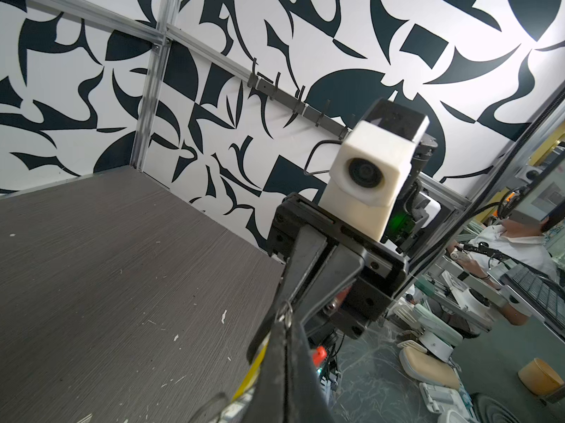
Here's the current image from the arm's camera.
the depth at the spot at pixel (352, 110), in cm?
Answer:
66.5 centimeters
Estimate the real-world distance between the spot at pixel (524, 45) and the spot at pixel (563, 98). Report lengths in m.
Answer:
0.145 meters
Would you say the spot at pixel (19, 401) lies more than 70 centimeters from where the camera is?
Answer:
nope
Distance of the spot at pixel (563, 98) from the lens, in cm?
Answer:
52.3 centimeters
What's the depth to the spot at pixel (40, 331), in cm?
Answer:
40.0 centimeters
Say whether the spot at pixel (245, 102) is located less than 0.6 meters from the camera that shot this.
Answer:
nope
